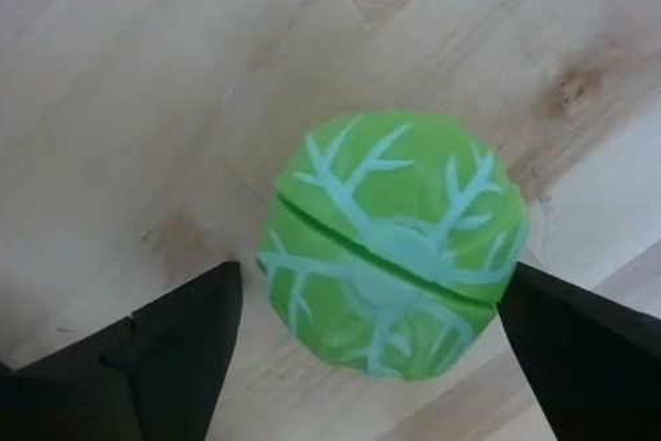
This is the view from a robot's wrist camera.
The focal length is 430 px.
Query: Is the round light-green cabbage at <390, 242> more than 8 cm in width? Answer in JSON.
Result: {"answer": false}
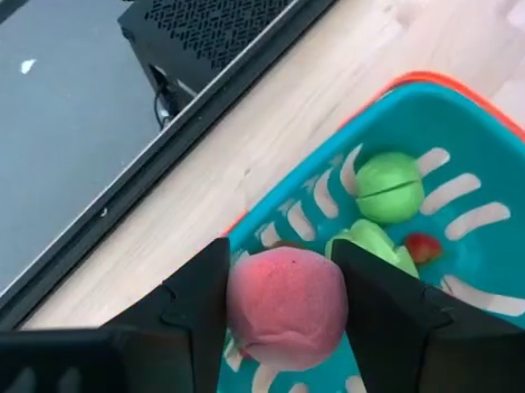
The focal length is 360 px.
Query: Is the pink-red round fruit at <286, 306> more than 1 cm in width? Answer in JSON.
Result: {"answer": true}
